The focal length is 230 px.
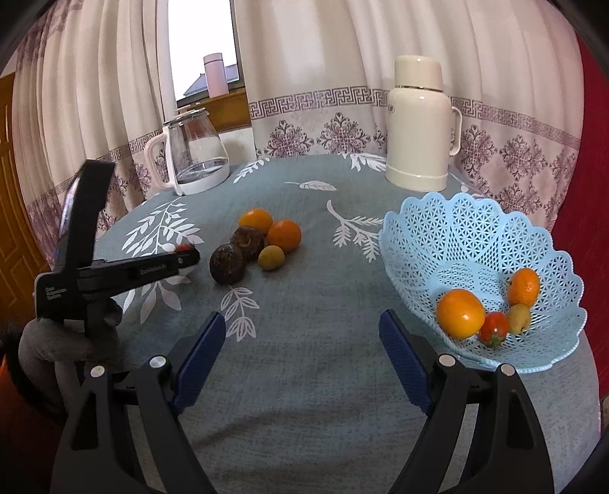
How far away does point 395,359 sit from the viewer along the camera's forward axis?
0.088 m

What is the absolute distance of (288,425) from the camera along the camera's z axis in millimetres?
117

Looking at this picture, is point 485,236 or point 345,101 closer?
point 485,236

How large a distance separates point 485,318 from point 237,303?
0.218 meters

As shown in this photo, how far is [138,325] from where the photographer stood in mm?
194

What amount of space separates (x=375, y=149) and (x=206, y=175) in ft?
1.421

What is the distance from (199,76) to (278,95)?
16.17 inches

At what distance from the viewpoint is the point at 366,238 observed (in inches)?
10.55

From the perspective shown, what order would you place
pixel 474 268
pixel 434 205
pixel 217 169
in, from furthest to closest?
1. pixel 217 169
2. pixel 434 205
3. pixel 474 268

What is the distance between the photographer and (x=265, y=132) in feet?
1.872

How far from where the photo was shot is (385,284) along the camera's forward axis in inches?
8.19

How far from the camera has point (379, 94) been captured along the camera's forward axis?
0.492m

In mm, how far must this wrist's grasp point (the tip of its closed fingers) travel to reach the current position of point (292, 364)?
56

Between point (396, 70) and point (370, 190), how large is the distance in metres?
0.231

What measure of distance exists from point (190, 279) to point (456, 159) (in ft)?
2.298

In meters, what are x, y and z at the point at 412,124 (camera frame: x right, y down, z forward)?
(0.179, -0.207, 0.314)

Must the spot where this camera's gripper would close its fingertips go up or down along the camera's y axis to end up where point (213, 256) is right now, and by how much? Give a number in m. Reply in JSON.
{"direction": "up", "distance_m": 0.030}

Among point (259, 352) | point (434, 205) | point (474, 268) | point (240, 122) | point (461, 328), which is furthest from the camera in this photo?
point (240, 122)

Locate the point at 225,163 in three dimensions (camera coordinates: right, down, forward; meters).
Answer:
(-0.189, -0.215, 0.525)

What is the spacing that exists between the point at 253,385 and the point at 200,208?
344 millimetres

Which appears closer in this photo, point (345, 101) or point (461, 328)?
point (461, 328)

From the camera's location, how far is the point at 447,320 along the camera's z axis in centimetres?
14.2

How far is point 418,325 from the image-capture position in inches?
6.56

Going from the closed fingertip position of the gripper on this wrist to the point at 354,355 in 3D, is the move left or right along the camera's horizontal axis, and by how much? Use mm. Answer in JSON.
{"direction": "right", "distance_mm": 37}

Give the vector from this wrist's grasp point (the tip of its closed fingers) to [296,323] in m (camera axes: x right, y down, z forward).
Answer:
(-0.006, 0.024, 0.059)

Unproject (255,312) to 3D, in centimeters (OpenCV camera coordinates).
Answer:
(-4.2, 5.6, 20.2)

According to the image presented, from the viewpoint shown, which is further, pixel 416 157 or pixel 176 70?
pixel 176 70
